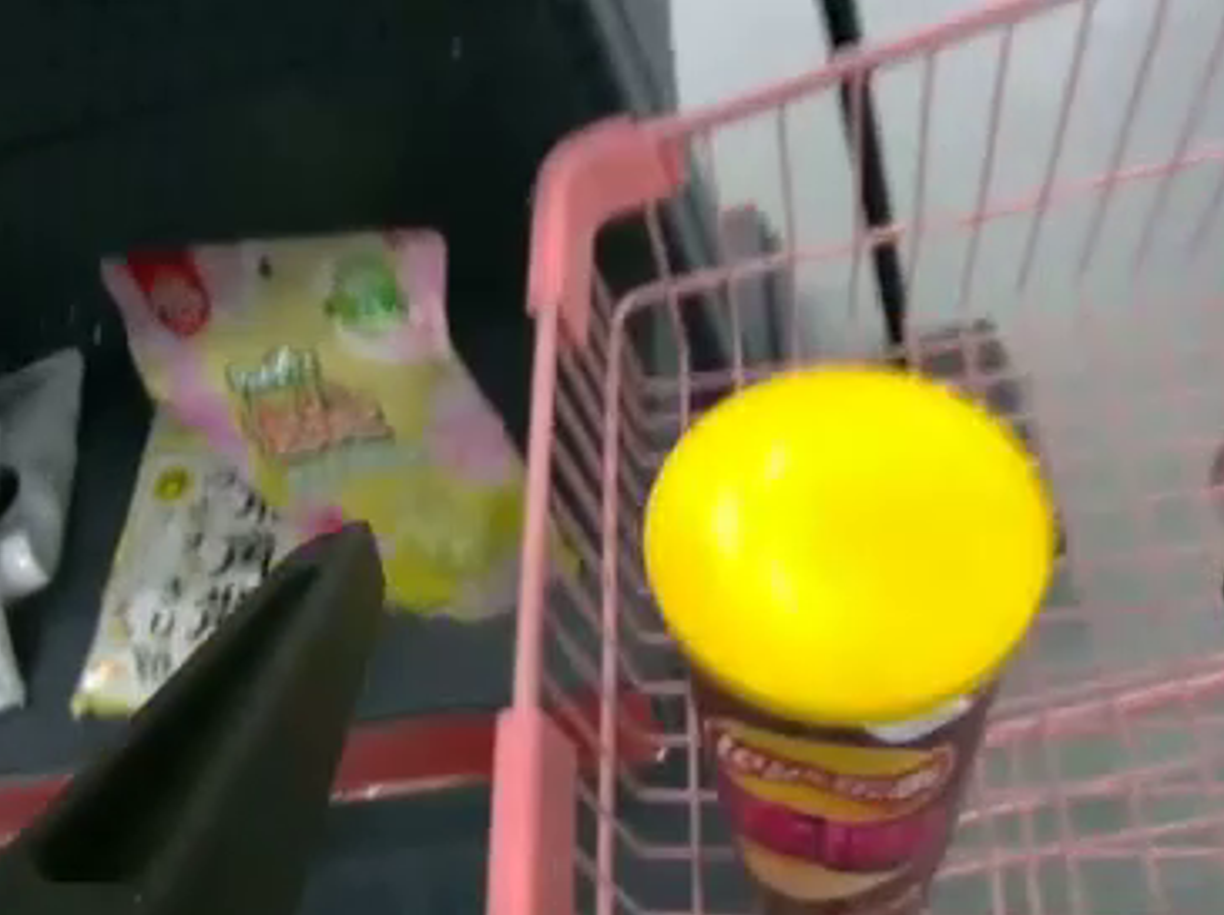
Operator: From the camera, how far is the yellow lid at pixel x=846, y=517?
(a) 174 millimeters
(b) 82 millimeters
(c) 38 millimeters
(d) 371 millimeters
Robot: a
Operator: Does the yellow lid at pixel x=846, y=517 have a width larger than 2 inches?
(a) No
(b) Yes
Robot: b
